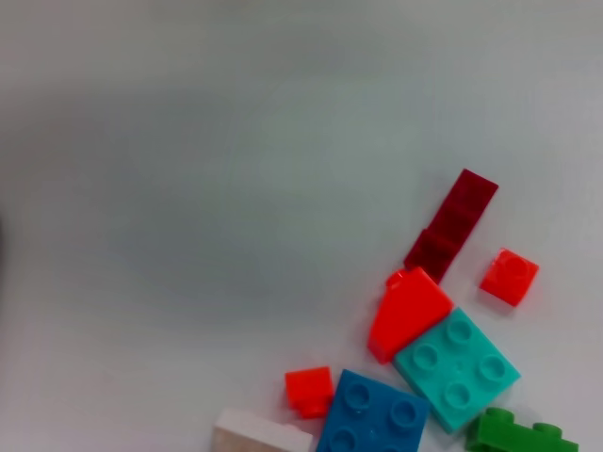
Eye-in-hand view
Query: If the blue block seen at [453, 366] were in the middle of the frame, which direction, left or right, would the camera turn to put the white block seen at [239, 432] there instead?
[A] left [B] right
Result: A
Query: When handing tools across in bottom-to-top image order, which of the white block seen at [239, 432] or the red square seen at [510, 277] passes over last?
[A] the white block [B] the red square
Result: B
Query: Would a line sliding down from the top of the photo reach the white block seen at [239, 432] before the red square?
[A] yes [B] no
Result: B
Query: To drag the red square toward the centre of the photo, which way should it be pulled, right or left?
[A] right [B] left
Result: B
Query: A person stands across from the camera looking straight at it. To that person, is the red square on the right or left side of the white block seen at [239, 432]?
[A] left [B] right
Result: A
Query: After setting the jaws for the blue block seen at [453, 366] and then reaching for the red square, is the jaw gap too narrow or too wide?
[A] too narrow [B] too wide
Result: B
